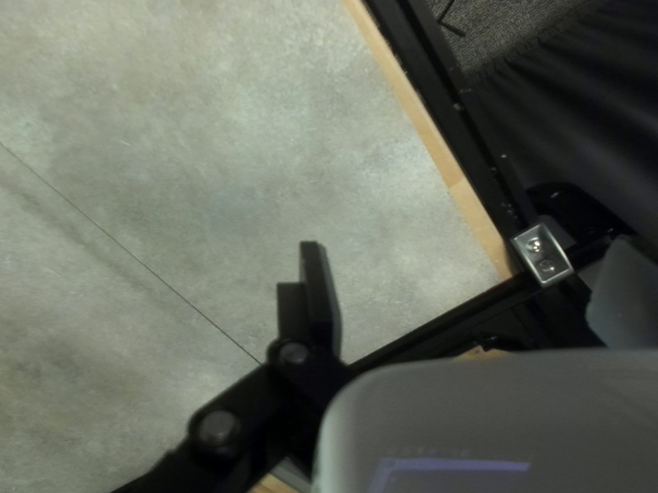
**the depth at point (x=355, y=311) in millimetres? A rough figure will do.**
312 mm

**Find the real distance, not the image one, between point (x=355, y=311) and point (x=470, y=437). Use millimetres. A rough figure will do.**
242 mm

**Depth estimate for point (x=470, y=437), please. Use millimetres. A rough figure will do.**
71 mm

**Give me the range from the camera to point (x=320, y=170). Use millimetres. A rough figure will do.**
254 mm

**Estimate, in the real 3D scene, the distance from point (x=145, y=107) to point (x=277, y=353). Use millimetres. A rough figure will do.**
166 mm

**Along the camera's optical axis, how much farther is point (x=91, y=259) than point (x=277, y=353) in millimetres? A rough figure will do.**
161 mm

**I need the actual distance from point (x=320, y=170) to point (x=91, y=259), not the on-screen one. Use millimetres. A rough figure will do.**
137 mm

